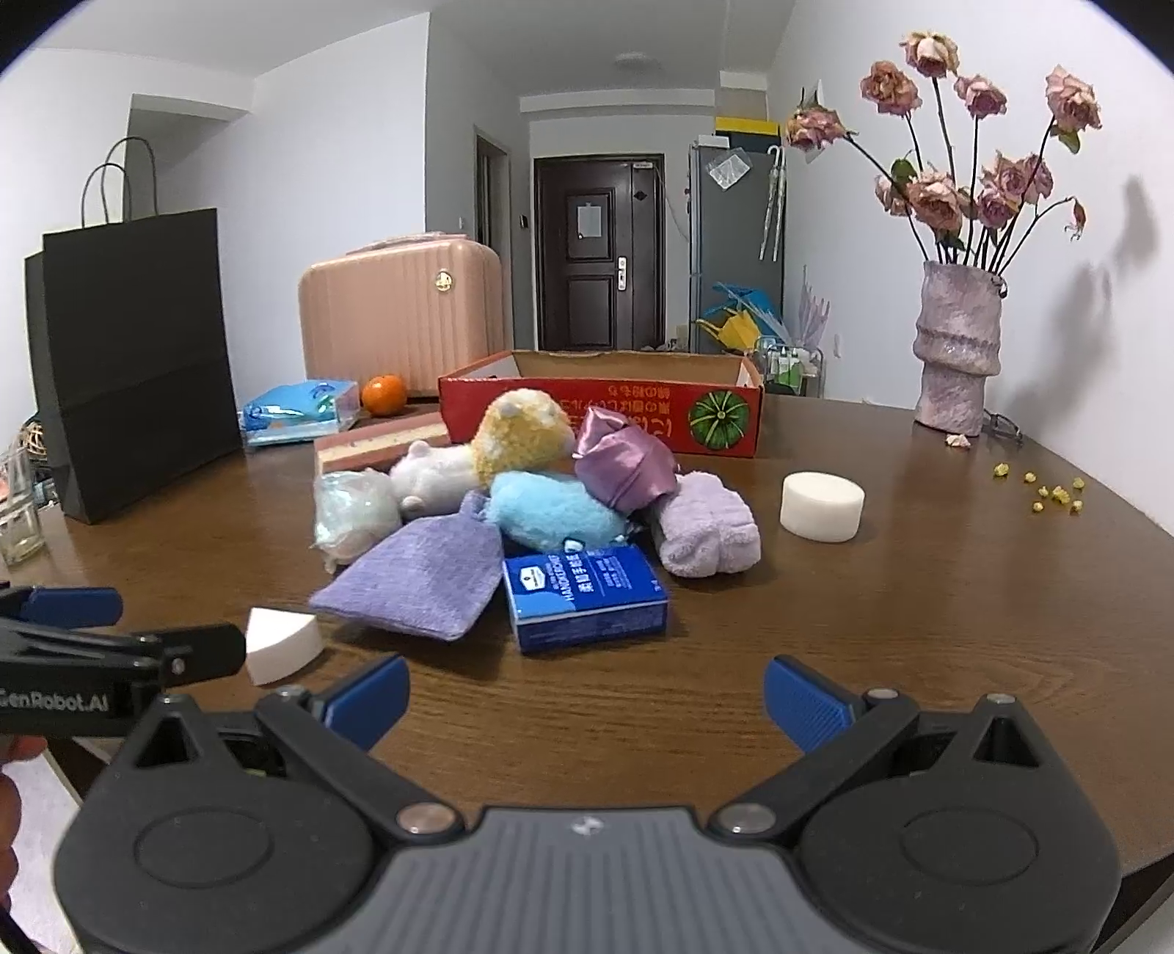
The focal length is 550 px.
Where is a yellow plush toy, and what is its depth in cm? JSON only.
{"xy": [523, 432], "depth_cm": 33.7}
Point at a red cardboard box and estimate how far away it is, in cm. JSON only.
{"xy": [698, 402], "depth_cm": 50.2}
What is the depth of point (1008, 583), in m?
0.296
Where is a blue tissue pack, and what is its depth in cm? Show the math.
Pixel: (580, 597)
Edge pixels: (509, 606), (660, 584)
Size in pixels = sqrt((660 - 509)**2 + (606 - 584)**2) = 153 px
Physical size ~ 7.4 cm
Depth = focal length * physical size / size in pixels = 550 * 7.4 / 153 = 26.6 cm
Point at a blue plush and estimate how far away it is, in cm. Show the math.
Pixel: (544, 511)
Edge pixels: (486, 508), (625, 519)
Size in pixels = sqrt((625 - 486)**2 + (519 - 508)**2) = 139 px
Physical size ~ 8.2 cm
Depth = focal length * physical size / size in pixels = 550 * 8.2 / 139 = 32.4 cm
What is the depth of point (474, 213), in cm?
322.5
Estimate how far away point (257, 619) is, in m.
0.242
